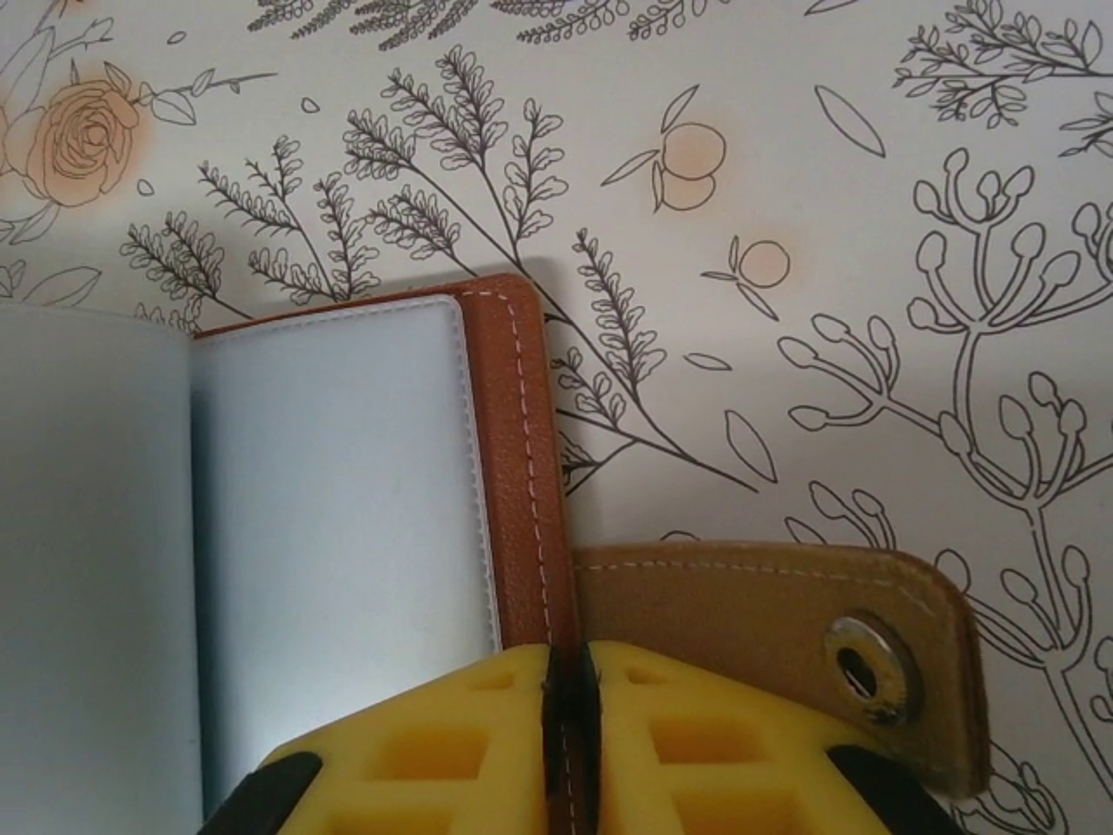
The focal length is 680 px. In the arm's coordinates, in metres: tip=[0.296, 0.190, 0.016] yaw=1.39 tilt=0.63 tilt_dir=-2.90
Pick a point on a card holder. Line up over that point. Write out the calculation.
Card holder: pixel (333, 505)
Going straight down, the gripper lands at: (570, 675)
Error right in the picture ≈ -0.032 m
Error up in the picture ≈ 0.024 m
Picture right, in the arm's axes = (cos(yaw), sin(yaw)) = (cos(1.39), sin(1.39)) = (0.180, 0.984)
Picture up, in the arm's axes = (-sin(yaw), cos(yaw)) = (-0.984, 0.180)
Move = error right * picture right + error up * picture up = -0.032 * (0.180, 0.984) + 0.024 * (-0.984, 0.180) = (-0.029, -0.027) m
Target = tip + move = (0.296, 0.190) + (-0.029, -0.027) = (0.267, 0.163) m
Distance to move = sqrt((-0.029)^2 + (-0.027)^2) = 0.040 m
Lined up to begin with (within 0.02 m)? 0.040 >= 0.02, so no
